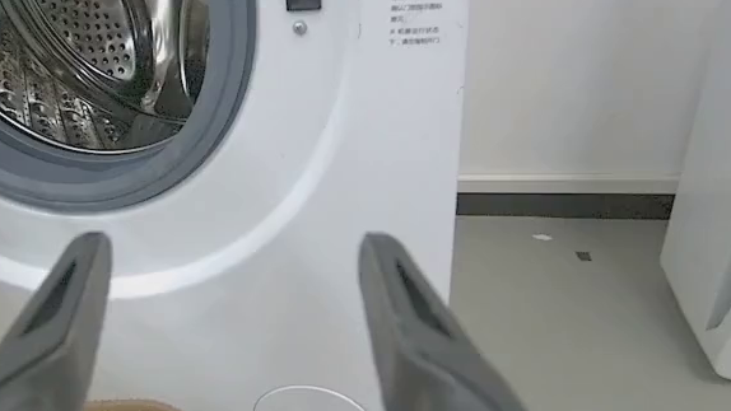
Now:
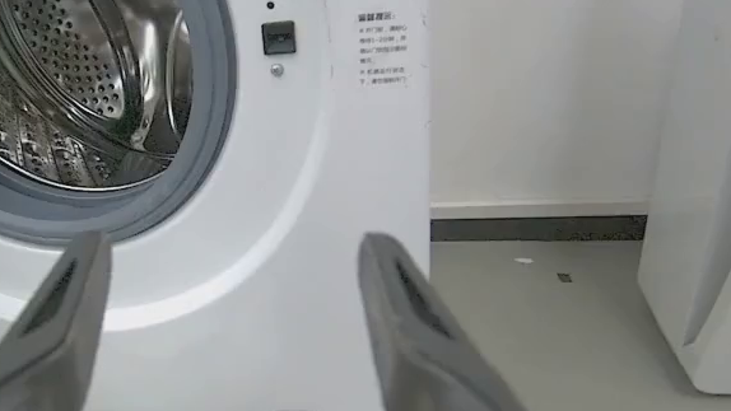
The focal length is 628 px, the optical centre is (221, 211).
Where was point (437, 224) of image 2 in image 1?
[462, 198]
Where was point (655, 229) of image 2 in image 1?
[682, 209]
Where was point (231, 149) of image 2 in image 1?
[246, 113]
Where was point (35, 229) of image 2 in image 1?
[40, 192]
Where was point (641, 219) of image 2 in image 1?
[667, 198]
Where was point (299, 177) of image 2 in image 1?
[319, 144]
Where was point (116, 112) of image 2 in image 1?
[127, 74]
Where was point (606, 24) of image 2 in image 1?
out of view
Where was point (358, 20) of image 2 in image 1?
out of view
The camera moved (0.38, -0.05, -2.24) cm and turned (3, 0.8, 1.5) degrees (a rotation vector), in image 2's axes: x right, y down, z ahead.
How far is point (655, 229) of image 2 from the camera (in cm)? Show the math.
In image 1: (682, 209)
Lens distortion: too large to triangulate
Depth by eye ~ 76.8 cm
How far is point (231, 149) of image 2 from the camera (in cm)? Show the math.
In image 1: (246, 113)
Lens distortion: small
With the camera's turn undone = (246, 113) rotated by (-3, -0.8, -1.5) degrees = (235, 146)
Parallax in x = 235 - 231 = 4 px, too small to triangulate
Depth by eye ~ 47.5 cm
